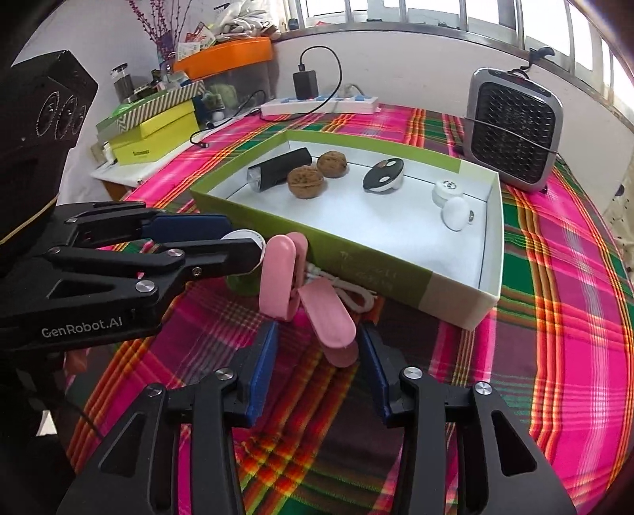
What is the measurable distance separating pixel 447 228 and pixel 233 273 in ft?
0.516

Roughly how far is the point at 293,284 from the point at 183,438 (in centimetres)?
11.0

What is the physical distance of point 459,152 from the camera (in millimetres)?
266

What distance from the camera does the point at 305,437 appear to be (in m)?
0.096

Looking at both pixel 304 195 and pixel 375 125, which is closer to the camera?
pixel 304 195

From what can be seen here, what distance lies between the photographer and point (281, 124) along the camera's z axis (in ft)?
1.300

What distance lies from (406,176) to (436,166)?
0.112 feet

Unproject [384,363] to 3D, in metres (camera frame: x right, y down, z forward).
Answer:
(0.026, 0.036, 0.082)

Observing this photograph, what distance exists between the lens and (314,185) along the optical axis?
0.665 ft

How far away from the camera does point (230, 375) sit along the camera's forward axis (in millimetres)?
75

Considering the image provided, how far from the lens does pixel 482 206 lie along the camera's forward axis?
183 millimetres

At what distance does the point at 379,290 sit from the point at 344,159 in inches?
5.65

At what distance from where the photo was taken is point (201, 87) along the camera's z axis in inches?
16.28

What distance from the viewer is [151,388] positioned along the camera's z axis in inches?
2.42

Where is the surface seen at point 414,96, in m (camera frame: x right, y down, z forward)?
(0.235, -0.401, 0.443)

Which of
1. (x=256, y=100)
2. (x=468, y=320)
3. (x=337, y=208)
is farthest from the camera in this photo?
(x=256, y=100)

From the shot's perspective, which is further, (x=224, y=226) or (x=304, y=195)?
(x=304, y=195)
